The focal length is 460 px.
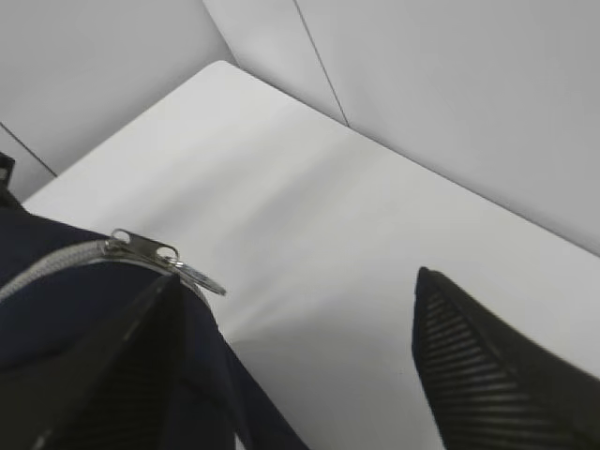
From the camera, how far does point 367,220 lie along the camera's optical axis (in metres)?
0.385

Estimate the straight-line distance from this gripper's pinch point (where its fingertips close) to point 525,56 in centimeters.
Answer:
18.3

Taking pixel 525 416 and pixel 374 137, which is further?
pixel 374 137

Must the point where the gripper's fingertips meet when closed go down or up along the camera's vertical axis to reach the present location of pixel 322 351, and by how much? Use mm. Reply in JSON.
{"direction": "down", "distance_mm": 75}

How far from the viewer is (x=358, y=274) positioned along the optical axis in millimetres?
352

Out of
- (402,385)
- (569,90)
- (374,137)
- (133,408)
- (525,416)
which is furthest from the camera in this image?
(374,137)

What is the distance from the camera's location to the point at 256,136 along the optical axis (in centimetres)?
57.6

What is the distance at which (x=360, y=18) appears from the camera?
0.340 meters

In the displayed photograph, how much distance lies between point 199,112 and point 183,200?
214 mm

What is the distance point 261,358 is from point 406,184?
0.608 feet

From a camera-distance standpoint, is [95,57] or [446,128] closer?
[446,128]

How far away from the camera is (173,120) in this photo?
0.742 meters

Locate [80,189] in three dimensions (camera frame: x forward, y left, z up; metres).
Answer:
(0.721, 0.345, 0.028)

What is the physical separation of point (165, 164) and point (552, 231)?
49.6 centimetres

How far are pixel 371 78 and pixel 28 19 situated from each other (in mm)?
608

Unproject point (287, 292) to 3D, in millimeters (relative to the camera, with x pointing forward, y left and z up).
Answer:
(374, 12, -69)

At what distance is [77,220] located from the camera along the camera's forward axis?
0.652 m

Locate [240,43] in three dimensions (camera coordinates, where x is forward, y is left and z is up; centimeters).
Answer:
(73.2, 9.8, 26.1)

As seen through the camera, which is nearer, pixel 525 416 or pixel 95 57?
pixel 525 416

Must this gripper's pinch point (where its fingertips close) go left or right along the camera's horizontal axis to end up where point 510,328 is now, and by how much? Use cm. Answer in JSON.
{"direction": "right", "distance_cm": 4.1}

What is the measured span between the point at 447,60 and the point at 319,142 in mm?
228

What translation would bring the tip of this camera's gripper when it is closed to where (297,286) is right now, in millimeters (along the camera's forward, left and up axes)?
(252, 2, -38)

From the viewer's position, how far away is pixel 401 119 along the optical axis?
0.393 meters

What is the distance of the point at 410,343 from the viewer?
29.4cm

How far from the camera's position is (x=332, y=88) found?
1.610 ft

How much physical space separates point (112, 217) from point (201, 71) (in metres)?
0.358

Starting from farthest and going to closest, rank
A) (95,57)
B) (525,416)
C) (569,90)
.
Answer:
(95,57) > (569,90) > (525,416)
